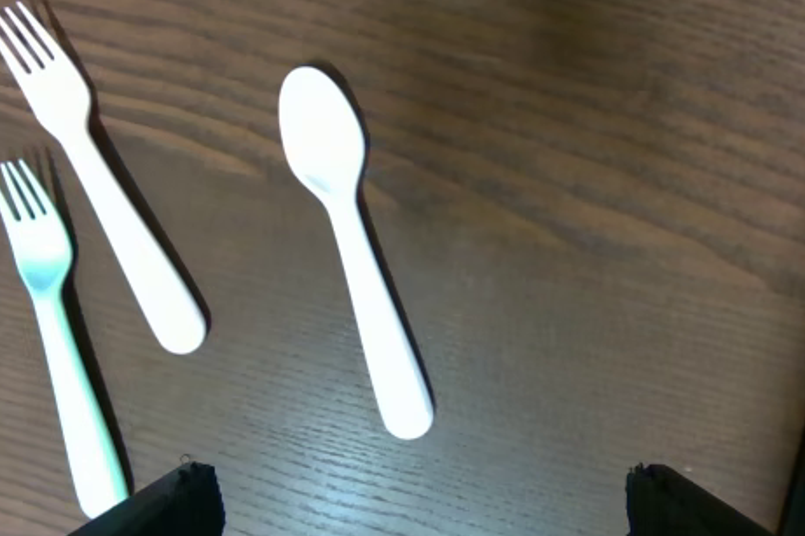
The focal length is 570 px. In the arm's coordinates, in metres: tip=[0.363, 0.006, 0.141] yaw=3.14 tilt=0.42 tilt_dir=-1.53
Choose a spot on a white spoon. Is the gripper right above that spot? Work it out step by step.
White spoon: at (322, 130)
Where the gripper would land: (422, 361)
Gap right in the picture ≈ -0.042 m
Gap up in the picture ≈ 0.098 m
Picture right, in the arm's axes = (cos(yaw), sin(yaw)) = (cos(3.14), sin(3.14)) = (-1.000, 0.002)
Picture up, in the arm's axes = (-sin(yaw), cos(yaw)) = (-0.002, -1.000)
Move = gap right * picture right + gap up * picture up = -0.042 * (-1.000, 0.002) + 0.098 * (-0.002, -1.000) = (0.042, -0.098) m
Goal = tip + move = (0.363, 0.006) + (0.042, -0.098) = (0.405, -0.092) m
Length of the move = sqrt(0.042^2 + (-0.098)^2) = 0.107 m
Lined up (within 0.02 m)? 0.107 >= 0.02, so no
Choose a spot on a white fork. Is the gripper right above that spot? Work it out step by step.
White fork: at (42, 68)
Where the gripper would land: (422, 361)
Gap right in the picture ≈ -0.165 m
Gap up in the picture ≈ 0.126 m
Picture right, in the arm's axes = (cos(yaw), sin(yaw)) = (cos(3.14), sin(3.14)) = (-1.000, 0.002)
Picture up, in the arm's axes = (-sin(yaw), cos(yaw)) = (-0.002, -1.000)
Move = gap right * picture right + gap up * picture up = -0.165 * (-1.000, 0.002) + 0.126 * (-0.002, -1.000) = (0.165, -0.126) m
Goal = tip + move = (0.363, 0.006) + (0.165, -0.126) = (0.528, -0.120) m
Length of the move = sqrt(0.165^2 + (-0.126)^2) = 0.208 m
Lined up (within 0.02 m)? 0.208 >= 0.02, so no
